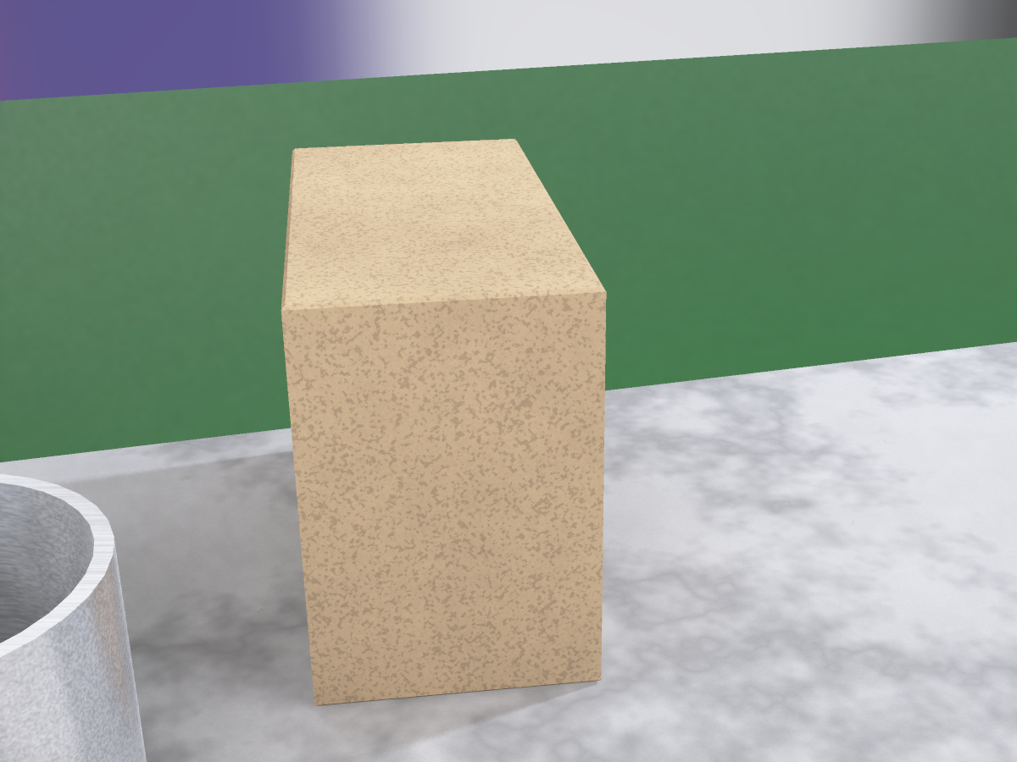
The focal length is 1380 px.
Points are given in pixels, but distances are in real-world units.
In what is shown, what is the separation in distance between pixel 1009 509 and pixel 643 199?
9.092 ft

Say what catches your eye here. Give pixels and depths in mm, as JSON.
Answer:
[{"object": "box", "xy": [443, 422], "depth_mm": 278}]

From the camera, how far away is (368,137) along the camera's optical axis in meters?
3.726

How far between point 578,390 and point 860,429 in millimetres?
177

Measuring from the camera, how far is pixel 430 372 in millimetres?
273

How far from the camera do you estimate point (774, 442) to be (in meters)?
0.421

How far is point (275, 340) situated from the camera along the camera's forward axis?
2325 millimetres

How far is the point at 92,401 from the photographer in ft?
6.885

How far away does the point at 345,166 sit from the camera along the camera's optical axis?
0.365 meters

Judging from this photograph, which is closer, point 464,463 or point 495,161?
point 464,463

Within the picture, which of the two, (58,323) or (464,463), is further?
(58,323)

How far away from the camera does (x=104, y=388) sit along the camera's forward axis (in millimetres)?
2147

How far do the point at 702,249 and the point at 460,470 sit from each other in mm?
2524

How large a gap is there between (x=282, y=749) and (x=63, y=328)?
88.13 inches

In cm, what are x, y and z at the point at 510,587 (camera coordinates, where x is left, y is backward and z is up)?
(0.0, -29.5, -4.4)

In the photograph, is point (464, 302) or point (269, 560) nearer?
point (464, 302)

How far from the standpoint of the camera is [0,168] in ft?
11.394

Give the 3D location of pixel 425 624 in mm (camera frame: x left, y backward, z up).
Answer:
(18, -296, -52)
